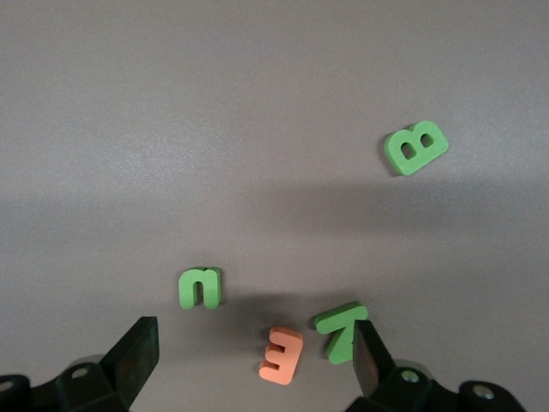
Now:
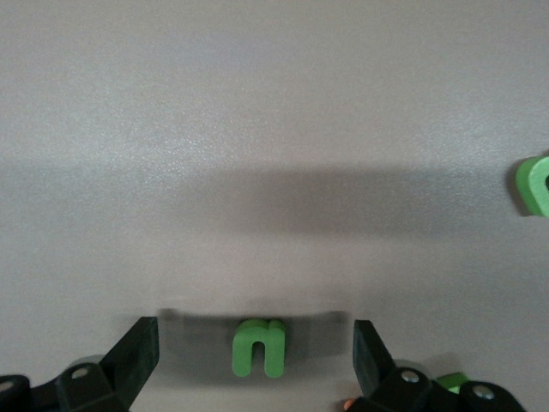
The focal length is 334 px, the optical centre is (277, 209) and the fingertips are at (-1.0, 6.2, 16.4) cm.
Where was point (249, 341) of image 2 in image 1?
[191, 281]
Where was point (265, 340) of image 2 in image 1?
[202, 279]
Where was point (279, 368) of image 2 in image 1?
[214, 300]
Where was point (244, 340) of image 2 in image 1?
[187, 280]
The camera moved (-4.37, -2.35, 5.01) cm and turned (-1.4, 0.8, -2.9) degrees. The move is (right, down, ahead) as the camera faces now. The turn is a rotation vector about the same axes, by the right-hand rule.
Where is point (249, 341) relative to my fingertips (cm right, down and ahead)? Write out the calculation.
Match in image 1: (191, 281)
Lens distortion: small
Corrected for the turn = (191, 281) rotated by (1.4, -0.8, 2.9) degrees = (183, 268)
Shift in y = 268 - 341 = -73 px
Pixels from centre = 268 - 209 = 59 px
Depth = (focal length × move down - pixels from centre × move ahead) / shift = (334 × (-2.35) - 59 × 5.01) / (-73) = (-784.9 - 295.59) / (-73) = -1080.49 / (-73) = 14.8 cm
Right of the camera = (x - centre x) × depth / focal length = (249 - 277) × 14.8 / 334 = -1.2 cm
Down from the camera = (y - centre y) × depth / focal length = (341 - 209) × 14.8 / 334 = 5.8 cm
Offset = (right, down, depth) - fingertips = (-1.2, 5.8, 14.8) - (-1.0, 6.2, 16.4) = (-0.2, -0.4, -1.6) cm
If I closed now, would that point be between the fingertips? yes
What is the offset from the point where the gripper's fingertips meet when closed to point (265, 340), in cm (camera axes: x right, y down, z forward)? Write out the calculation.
Match in image 1: (202, 279)
Lens distortion: small
Corrected for the turn = (202, 279) rotated by (1.4, -0.8, 2.9) degrees = (194, 267)
Shift in y = 267 - 340 = -73 px
Pixels from centre = 267 - 209 = 58 px
Depth = (focal length × move down - pixels from centre × move ahead) / shift = (334 × (-2.35) - 58 × 5.01) / (-73) = (-784.9 - 290.58) / (-73) = -1075.48 / (-73) = 14.7 cm
Right of the camera = (x - centre x) × depth / focal length = (265 - 277) × 14.7 / 334 = -0.5 cm
Down from the camera = (y - centre y) × depth / focal length = (340 - 209) × 14.7 / 334 = 5.8 cm
Offset = (right, down, depth) - fingertips = (-0.5, 5.8, 14.7) - (-1.0, 6.2, 16.4) = (0.5, -0.4, -1.7) cm
If I closed now, would that point be between the fingertips? yes
